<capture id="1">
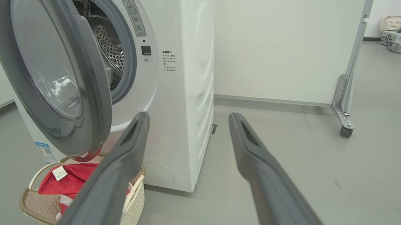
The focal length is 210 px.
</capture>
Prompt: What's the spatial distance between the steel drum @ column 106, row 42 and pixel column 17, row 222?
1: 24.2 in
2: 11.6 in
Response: 1

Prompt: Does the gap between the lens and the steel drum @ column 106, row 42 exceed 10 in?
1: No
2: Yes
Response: 2

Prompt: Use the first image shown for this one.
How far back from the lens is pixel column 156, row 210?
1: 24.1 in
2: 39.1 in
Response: 1

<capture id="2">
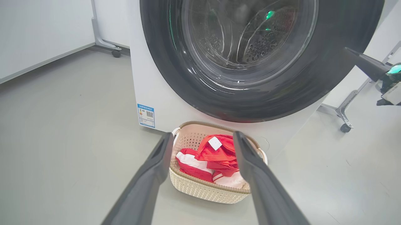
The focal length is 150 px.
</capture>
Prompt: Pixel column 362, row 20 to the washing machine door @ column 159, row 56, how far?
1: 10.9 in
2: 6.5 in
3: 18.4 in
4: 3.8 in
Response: 3

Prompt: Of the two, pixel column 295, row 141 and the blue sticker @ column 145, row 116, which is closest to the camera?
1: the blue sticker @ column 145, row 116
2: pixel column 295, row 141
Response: 1

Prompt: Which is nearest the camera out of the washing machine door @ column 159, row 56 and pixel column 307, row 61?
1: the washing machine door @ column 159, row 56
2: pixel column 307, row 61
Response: 2

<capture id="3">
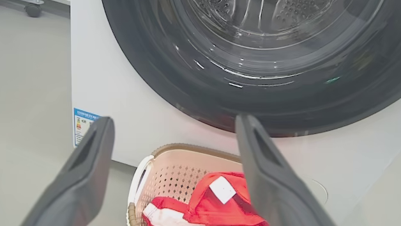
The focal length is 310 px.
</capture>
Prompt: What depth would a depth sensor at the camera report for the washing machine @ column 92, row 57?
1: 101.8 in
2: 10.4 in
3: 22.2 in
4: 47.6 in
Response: 3

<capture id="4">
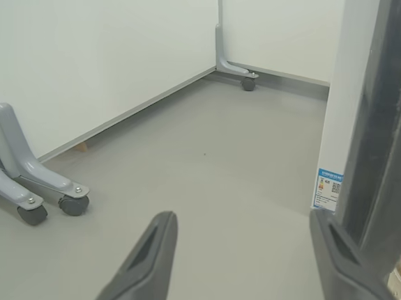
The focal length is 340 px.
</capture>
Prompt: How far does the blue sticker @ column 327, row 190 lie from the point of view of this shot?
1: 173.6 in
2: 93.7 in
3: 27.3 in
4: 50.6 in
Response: 3

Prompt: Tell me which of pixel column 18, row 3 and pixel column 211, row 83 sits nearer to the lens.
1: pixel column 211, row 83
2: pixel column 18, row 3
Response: 2

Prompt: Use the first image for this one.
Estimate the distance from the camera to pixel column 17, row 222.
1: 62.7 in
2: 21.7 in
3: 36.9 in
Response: 2

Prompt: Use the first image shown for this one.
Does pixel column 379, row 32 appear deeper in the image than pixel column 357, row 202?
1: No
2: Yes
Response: 2

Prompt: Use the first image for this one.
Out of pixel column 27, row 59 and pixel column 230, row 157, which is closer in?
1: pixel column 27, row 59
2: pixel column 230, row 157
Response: 1

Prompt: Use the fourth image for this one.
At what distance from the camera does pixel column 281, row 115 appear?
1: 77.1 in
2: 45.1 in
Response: 2

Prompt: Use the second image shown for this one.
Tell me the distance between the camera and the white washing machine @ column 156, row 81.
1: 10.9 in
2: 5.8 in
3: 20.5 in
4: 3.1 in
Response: 3

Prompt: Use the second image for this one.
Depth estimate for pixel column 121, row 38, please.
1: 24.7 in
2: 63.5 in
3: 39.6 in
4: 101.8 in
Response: 3

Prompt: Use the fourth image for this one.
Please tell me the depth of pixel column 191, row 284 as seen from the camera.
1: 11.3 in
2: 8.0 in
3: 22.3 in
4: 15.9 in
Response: 3

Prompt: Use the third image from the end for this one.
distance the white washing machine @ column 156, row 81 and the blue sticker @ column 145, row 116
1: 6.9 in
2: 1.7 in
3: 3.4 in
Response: 1

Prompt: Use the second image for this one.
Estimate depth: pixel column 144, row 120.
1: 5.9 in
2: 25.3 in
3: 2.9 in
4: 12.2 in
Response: 2

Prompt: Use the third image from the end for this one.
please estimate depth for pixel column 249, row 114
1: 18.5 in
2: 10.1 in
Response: 1

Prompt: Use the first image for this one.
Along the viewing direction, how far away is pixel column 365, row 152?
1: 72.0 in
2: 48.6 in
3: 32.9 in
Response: 3

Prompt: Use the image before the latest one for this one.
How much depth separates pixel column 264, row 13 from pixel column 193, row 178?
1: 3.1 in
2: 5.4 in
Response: 1

